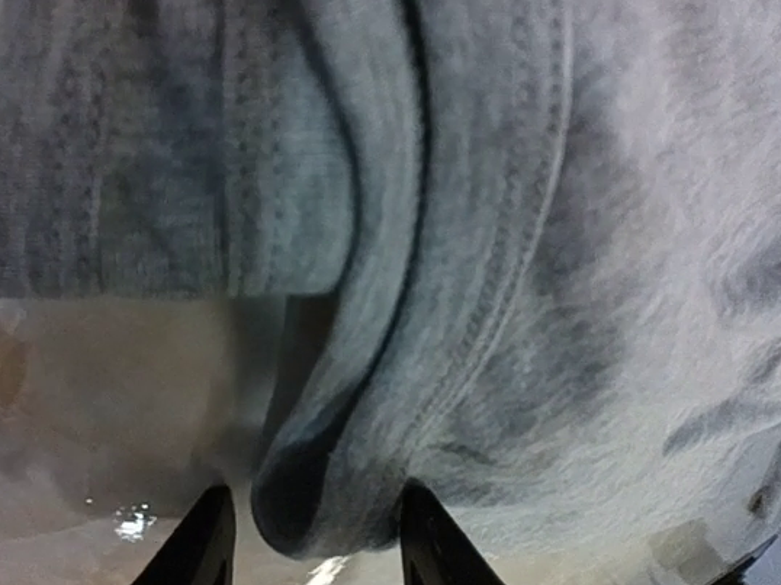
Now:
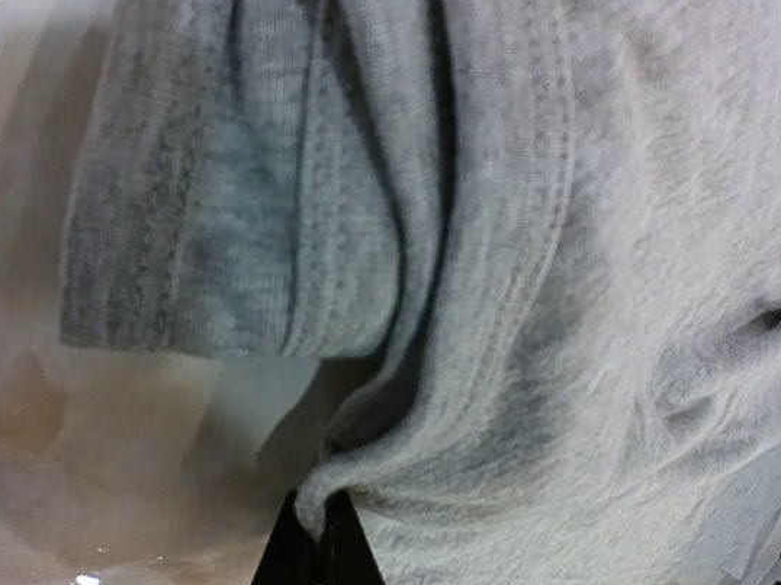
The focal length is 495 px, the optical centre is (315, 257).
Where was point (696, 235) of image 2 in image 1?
[732, 155]
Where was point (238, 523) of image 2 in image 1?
[222, 471]
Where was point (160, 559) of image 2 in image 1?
[145, 508]
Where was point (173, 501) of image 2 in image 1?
[150, 450]
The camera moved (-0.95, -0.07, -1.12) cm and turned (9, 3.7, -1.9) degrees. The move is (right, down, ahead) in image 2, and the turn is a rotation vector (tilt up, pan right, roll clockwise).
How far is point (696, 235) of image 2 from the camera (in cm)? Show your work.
Match in image 1: (732, 155)
Lens distortion: too large to triangulate
Depth by eye ≈ 10.1 cm
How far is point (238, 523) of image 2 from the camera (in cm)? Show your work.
Match in image 1: (222, 471)
Lens distortion: too large to triangulate
Depth by eye ≈ 9.1 cm
